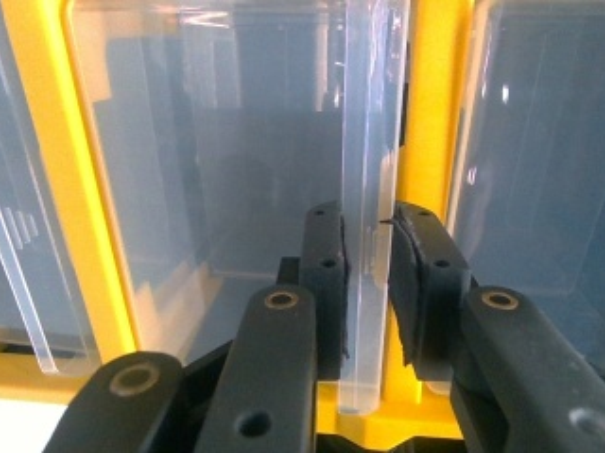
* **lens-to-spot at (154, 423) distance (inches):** 2.1
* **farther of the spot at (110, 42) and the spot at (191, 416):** spot at (110, 42)
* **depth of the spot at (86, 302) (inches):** 5.1
